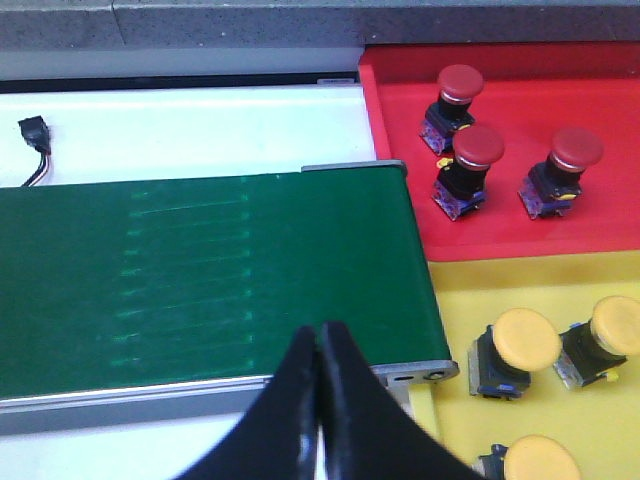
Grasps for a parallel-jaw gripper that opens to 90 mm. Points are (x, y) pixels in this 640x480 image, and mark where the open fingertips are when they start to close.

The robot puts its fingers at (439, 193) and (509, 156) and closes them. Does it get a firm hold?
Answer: Yes

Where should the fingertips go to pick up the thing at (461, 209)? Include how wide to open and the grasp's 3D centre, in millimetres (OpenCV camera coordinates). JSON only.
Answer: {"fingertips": [[433, 154], [506, 179]], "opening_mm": 59, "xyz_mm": [122, -49, 395]}

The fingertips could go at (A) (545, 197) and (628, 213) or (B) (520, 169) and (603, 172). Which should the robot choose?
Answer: B

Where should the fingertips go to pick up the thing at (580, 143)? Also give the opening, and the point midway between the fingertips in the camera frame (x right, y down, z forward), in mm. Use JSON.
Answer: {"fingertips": [[526, 153], [597, 188]], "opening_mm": 58, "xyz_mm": [193, -46, 391]}

